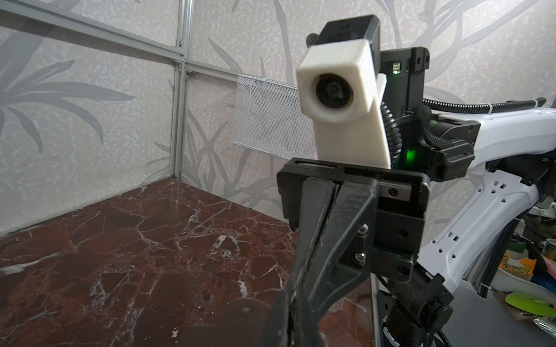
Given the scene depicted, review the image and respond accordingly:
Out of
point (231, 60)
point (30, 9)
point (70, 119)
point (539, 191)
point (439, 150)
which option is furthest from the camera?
point (231, 60)

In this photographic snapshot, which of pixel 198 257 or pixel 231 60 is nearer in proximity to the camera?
pixel 198 257

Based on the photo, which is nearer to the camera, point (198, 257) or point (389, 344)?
point (389, 344)

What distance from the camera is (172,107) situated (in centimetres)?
79.8

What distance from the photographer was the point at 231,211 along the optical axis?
2.279ft

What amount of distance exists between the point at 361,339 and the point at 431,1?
2.354 feet

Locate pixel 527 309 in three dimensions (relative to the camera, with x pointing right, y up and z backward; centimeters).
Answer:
(61.2, -31.2, -51.2)

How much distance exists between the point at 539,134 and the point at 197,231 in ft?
2.12

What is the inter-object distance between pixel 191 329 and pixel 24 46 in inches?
22.21

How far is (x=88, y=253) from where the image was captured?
17.85 inches

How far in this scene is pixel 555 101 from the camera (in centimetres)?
48.3

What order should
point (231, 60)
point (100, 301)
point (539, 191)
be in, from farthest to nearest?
point (231, 60) > point (100, 301) > point (539, 191)

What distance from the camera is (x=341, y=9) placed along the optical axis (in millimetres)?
593

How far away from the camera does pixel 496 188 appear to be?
0.33 metres

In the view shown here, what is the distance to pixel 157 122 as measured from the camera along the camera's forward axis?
75.9cm

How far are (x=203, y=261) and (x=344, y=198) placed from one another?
17.40 inches

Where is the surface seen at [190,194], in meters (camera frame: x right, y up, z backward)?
(-0.277, -0.064, -0.739)

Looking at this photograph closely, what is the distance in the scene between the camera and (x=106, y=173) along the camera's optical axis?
2.132 ft

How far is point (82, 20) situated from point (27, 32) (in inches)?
3.48

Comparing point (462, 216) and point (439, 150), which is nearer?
point (439, 150)

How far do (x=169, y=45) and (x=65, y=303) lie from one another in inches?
25.89

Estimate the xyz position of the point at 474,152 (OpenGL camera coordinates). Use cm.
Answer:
(20.1, 2.1, -21.8)

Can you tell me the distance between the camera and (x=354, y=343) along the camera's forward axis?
385mm
